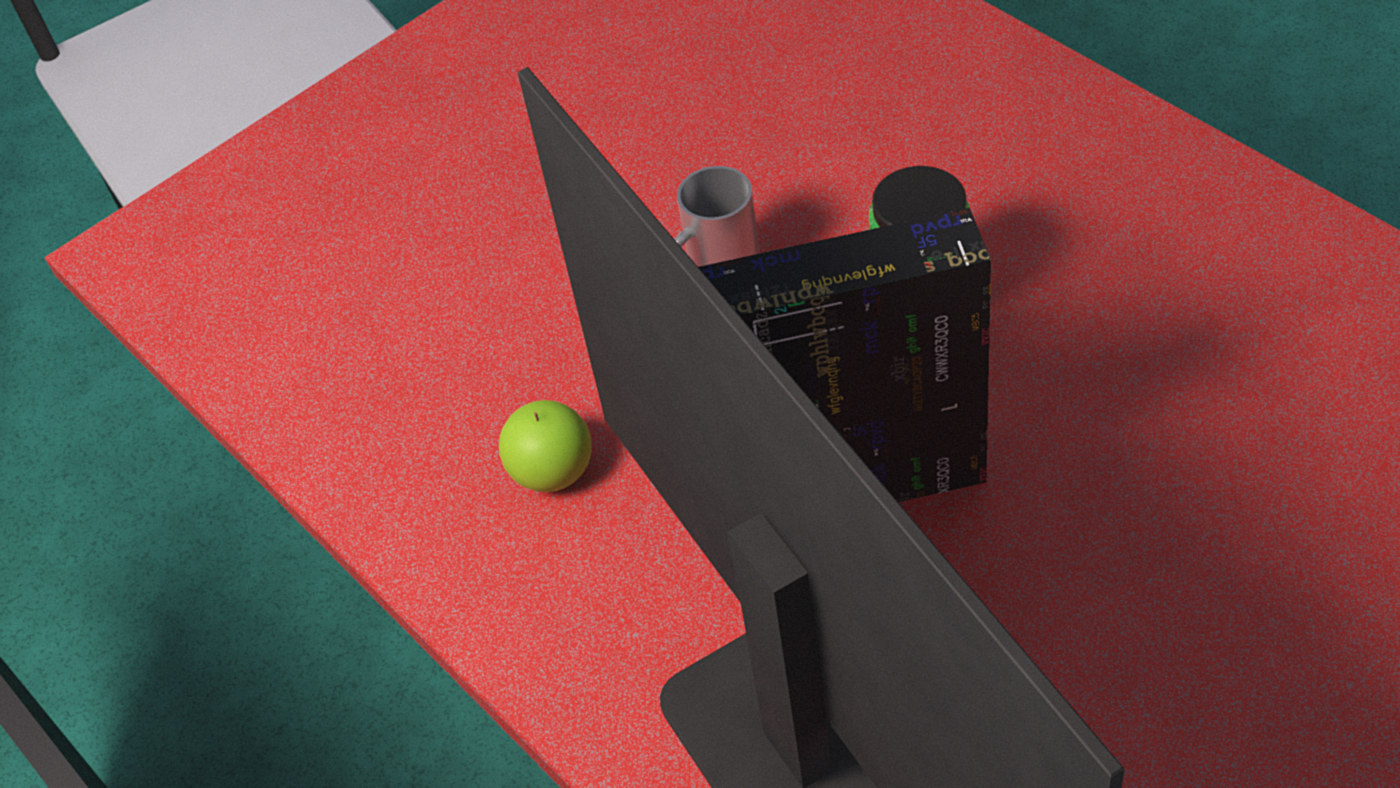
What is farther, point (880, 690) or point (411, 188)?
point (411, 188)

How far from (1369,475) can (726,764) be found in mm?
568

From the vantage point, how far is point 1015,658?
865 mm

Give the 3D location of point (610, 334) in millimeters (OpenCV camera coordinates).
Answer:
(-64, -43, 1295)

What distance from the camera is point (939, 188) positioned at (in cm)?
151.7

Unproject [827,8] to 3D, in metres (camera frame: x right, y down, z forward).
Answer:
(0.132, -0.400, 1.876)

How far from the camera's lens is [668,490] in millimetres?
1374

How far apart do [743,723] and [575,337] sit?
1.409ft

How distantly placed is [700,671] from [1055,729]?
1.851ft

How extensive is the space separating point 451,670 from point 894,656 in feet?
1.675

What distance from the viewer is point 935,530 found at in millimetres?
1462

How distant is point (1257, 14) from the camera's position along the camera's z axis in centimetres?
298.4

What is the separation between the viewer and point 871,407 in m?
1.378

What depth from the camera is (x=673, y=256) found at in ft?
3.459

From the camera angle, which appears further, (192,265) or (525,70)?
(192,265)

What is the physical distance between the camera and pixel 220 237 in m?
1.766

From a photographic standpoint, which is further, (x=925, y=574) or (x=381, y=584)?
(x=381, y=584)
